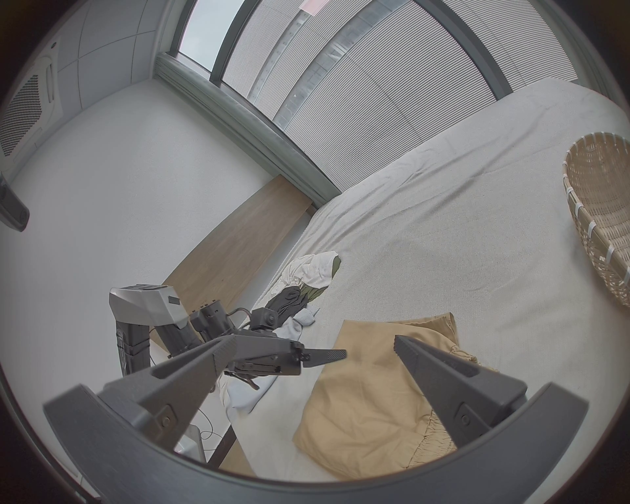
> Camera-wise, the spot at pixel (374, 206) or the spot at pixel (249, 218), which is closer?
the spot at pixel (374, 206)
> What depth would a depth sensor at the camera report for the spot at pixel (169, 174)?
about 35.5 in
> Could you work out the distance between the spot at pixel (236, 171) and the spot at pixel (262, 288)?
about 37.6 in
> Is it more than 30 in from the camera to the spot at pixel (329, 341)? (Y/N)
N
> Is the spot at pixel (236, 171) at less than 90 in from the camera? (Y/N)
Y
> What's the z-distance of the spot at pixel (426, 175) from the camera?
about 19.7 in
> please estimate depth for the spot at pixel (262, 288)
about 41.6 in
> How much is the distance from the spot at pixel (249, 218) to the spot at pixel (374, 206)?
about 33.8 in
